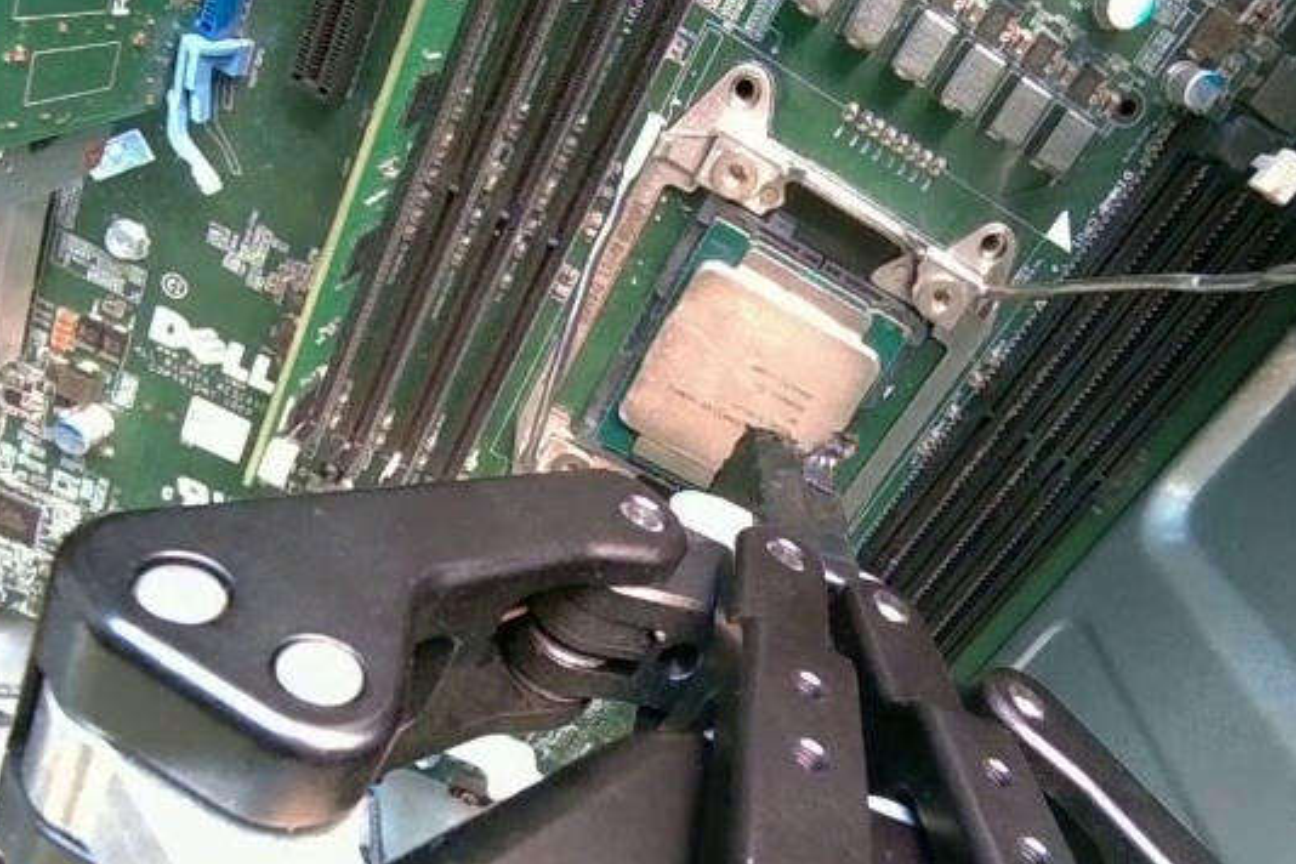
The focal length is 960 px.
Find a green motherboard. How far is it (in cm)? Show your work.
Pixel: (479, 222)
Edge pixels: (27, 322), (1287, 322)
Size in pixels = 1287 - 27 = 1260 px
Real size: about 25.9 cm
Depth = focal length * real size / size in pixels = 960 * 25.9 / 1260 = 19.7 cm
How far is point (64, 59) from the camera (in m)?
0.130
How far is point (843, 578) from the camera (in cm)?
12.7
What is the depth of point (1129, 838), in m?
0.102
